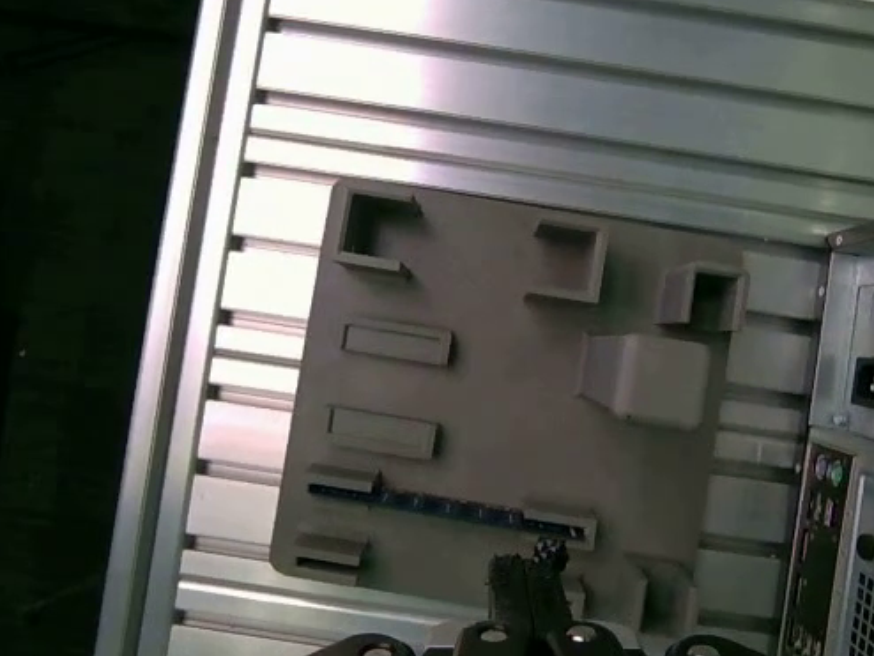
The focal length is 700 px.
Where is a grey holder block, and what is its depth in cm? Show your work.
Pixel: (644, 377)
Edges: (638, 421), (649, 337)
Apparent size = √((649 - 638)² + (421 - 337)²) = 85 px
True size ≈ 2.7 cm
Depth = focal length × true size / apparent size = 700 × 2.7 / 85 = 22.2 cm
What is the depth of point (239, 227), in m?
0.371
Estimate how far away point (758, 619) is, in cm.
36.5
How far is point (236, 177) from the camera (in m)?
0.371
